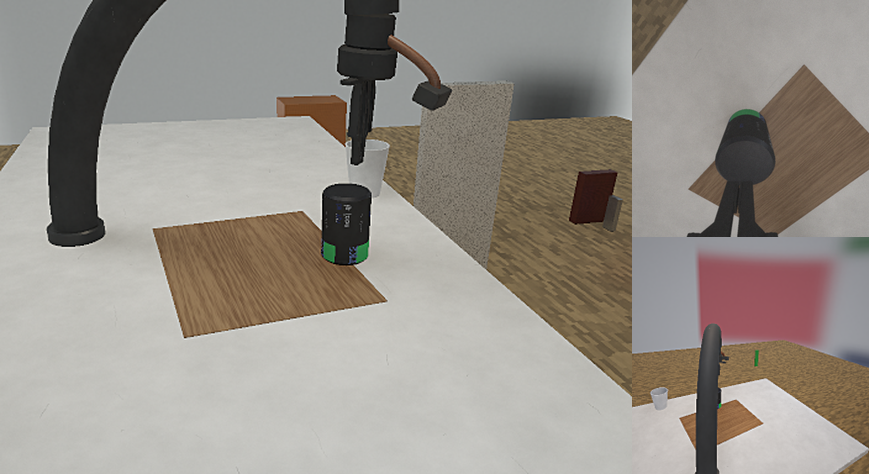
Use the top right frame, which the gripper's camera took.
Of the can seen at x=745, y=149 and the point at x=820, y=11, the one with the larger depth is the point at x=820, y=11.
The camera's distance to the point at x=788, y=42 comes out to 225 mm.
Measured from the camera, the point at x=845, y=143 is 289 mm away.
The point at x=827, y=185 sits 329 mm from the camera.
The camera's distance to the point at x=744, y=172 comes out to 177 mm.
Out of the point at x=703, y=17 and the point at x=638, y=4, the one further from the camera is the point at x=638, y=4.
